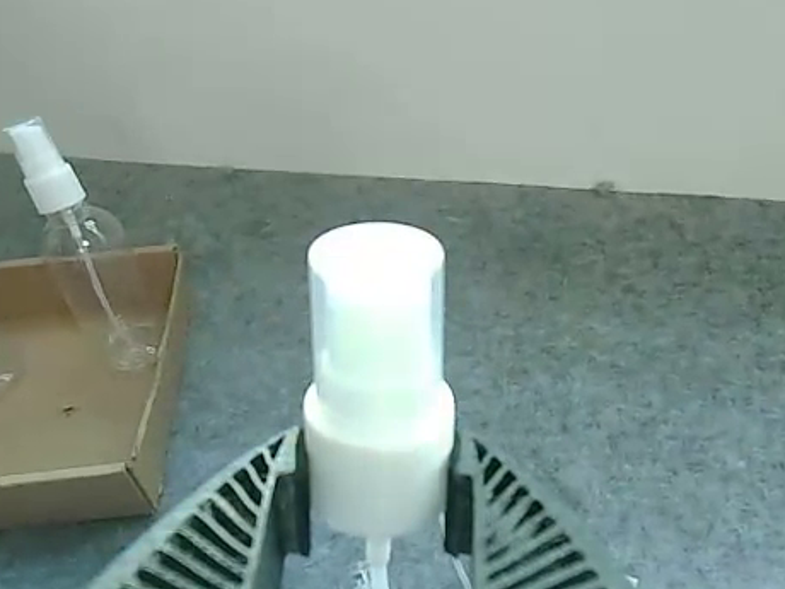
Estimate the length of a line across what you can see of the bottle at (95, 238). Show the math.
Real span ≈ 3.7 cm
Edge pixels: (50, 258), (122, 228)
Span in pixels = √((122 − 50)² + (258 − 228)²) = 78 px
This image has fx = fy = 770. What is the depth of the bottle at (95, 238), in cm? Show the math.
Distance from the camera = focal length × real span / span in pixels = 770 × 3.7 / 78 = 36.5 cm
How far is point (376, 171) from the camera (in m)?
0.531
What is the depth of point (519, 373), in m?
0.407
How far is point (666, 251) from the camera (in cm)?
45.9
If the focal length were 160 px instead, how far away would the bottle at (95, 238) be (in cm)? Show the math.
Distance from the camera = focal length × real span / span in pixels = 160 × 3.7 / 78 = 7.6 cm
